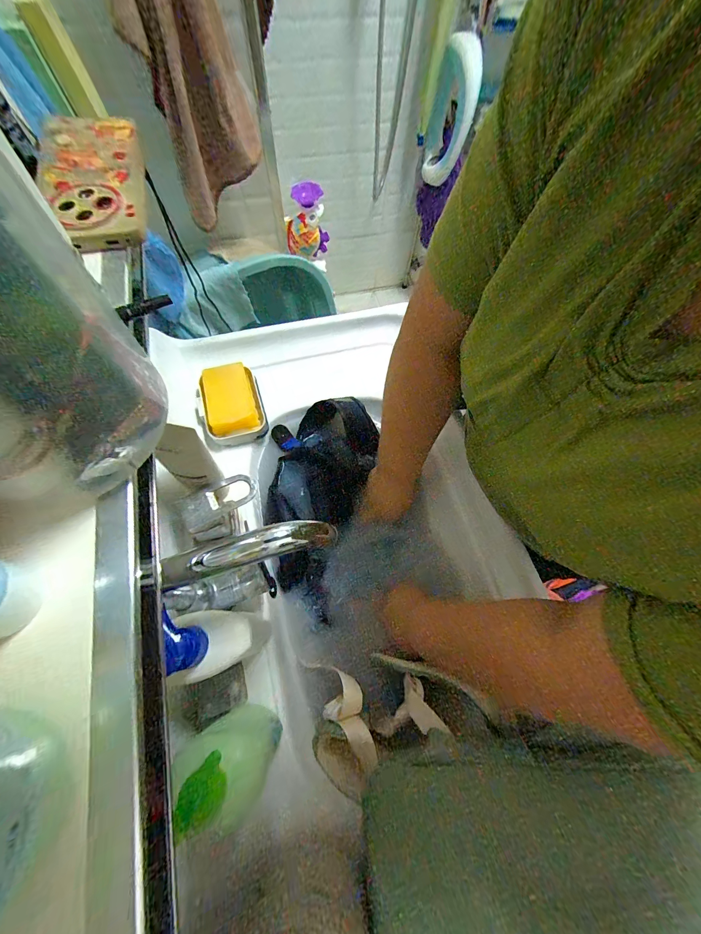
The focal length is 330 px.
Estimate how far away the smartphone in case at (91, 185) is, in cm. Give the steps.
Opposite edges: (89, 118), (89, 252)
Real span: about 11.1 cm
Apparent span = 252 - 118 = 134 px
Distance = focal length * real span / apparent span = 330 * 11.1 / 134 = 27.3 cm
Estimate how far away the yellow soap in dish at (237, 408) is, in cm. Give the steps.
Opposite edges: (223, 365), (240, 443)
Real span: about 12.6 cm
Apparent span = sqrt((240 - 223)^2 + (443 - 365)^2) = 80 px
Distance = focal length * real span / apparent span = 330 * 12.6 / 80 = 52.0 cm
